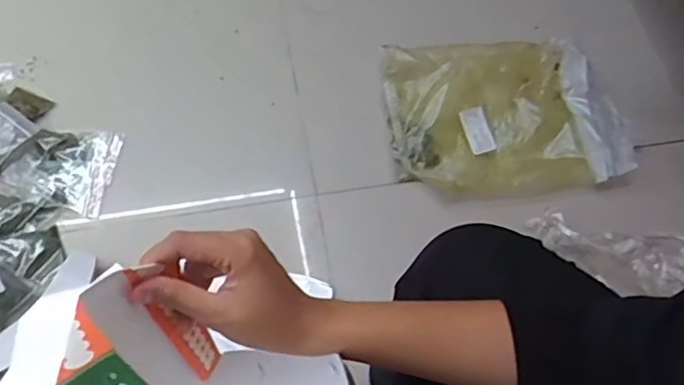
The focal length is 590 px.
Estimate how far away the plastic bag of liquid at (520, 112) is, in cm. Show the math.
Edge pixels: (386, 122), (620, 114)
True size ≈ 29.3 cm
Size in the image = sqrt((620 - 386)^2 + (122 - 114)^2) = 234 px
Depth = focal length * true size / size in the image = 590 * 29.3 / 234 = 73.9 cm
